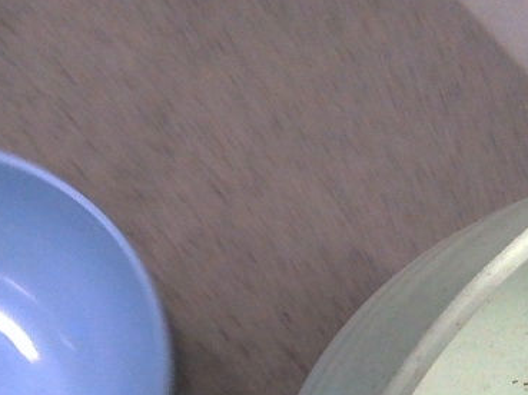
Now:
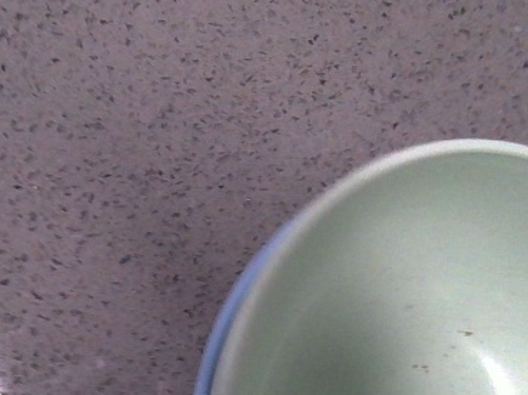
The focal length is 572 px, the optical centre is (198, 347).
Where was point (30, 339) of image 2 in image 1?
out of view
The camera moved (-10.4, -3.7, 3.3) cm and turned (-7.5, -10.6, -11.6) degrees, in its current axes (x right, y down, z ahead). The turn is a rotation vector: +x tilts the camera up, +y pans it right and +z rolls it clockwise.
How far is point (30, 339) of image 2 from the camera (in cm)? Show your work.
In image 1: out of view, so can't triangulate
Depth by eye ≈ 16.5 cm
